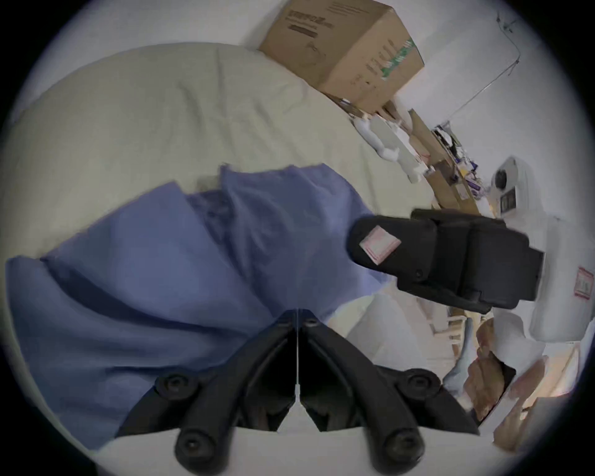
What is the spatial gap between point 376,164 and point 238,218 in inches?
15.89

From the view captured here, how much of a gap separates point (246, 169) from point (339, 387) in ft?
0.672

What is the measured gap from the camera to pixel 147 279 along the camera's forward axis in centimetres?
9.1

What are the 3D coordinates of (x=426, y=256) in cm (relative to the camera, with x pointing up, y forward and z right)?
(-1.0, 8.0, 7.1)

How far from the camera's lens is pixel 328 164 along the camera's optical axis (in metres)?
0.272

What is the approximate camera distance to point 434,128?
1.591m

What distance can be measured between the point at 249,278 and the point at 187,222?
0.221ft

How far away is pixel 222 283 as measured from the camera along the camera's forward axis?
0.407ft

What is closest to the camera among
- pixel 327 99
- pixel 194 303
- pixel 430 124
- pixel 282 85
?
pixel 194 303

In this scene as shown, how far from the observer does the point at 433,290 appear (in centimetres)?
7.7

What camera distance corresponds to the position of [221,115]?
0.666 ft

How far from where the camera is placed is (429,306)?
3.578 ft

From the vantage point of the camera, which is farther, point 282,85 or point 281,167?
point 282,85

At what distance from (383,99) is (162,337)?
3.909 feet

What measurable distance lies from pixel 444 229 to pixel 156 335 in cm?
19.0

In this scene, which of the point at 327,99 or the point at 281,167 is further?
the point at 327,99

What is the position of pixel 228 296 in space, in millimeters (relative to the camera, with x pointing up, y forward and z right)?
(-44, 123, -53)

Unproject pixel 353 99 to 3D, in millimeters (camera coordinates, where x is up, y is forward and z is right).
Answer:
(662, 638, 262)

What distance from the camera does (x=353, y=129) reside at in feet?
1.476

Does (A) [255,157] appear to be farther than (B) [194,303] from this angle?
Yes

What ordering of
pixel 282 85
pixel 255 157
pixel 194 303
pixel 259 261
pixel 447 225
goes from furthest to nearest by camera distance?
pixel 282 85 > pixel 255 157 > pixel 259 261 > pixel 194 303 > pixel 447 225

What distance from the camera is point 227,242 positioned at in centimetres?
13.8

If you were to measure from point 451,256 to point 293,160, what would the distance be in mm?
220
